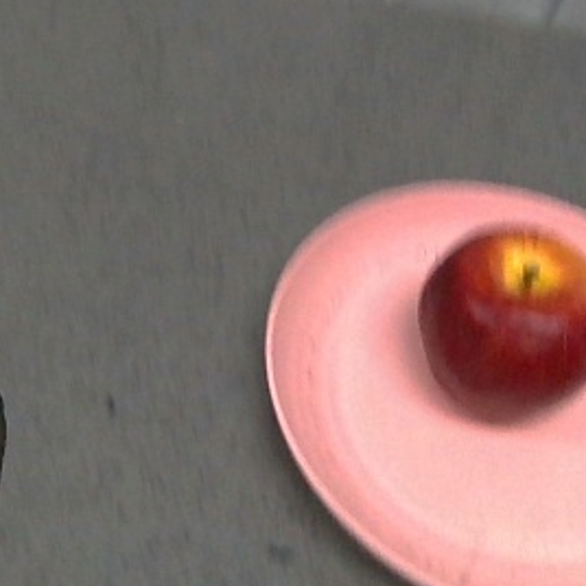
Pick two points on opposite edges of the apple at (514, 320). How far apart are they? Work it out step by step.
True span ≈ 7.6 cm
Endpoints: (482, 229), (544, 402)
Span in pixels = √((544 - 482)² + (402 - 229)²) = 184 px
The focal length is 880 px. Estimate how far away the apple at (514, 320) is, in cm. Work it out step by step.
Depth = focal length × true span / span in pixels = 880 × 7.6 / 184 = 36.3 cm
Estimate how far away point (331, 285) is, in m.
0.419
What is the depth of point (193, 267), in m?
0.437
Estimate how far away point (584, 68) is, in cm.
62.1
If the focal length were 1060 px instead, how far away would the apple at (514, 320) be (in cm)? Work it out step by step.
Depth = focal length × true span / span in pixels = 1060 × 7.6 / 184 = 43.8 cm
